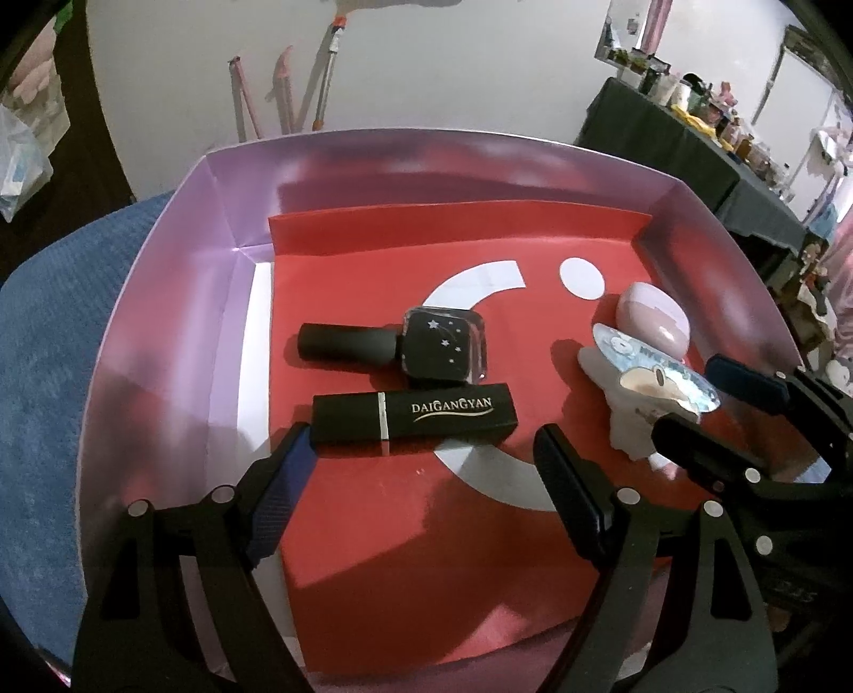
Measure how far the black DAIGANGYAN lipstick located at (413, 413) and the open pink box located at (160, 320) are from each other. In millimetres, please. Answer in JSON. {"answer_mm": 105}
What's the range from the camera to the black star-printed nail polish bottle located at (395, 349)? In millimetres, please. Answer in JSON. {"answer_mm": 130}
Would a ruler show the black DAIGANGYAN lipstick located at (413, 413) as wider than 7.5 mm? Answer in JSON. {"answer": true}
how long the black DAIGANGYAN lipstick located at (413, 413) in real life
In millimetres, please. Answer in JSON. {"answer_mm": 75}
